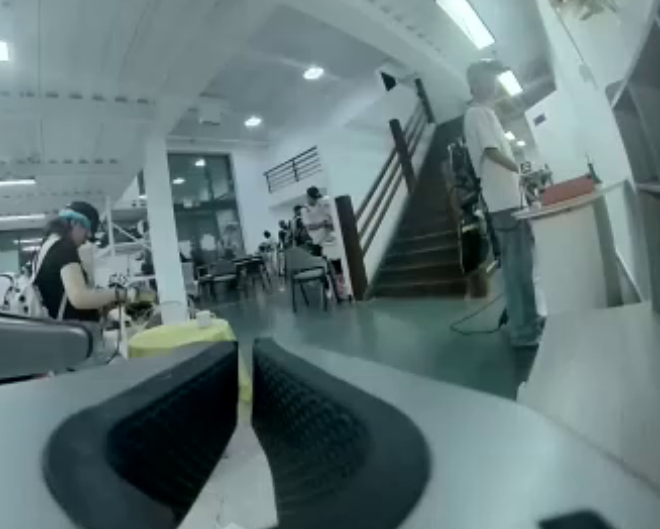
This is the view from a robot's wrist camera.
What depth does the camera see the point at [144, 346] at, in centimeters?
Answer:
147.9 centimeters
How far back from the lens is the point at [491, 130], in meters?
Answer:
1.591 meters
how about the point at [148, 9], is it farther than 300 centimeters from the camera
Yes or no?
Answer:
no
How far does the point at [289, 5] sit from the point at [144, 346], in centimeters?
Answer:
236.0 centimeters
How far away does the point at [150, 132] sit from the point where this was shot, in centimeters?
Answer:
288.7 centimeters
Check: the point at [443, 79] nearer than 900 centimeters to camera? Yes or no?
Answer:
yes
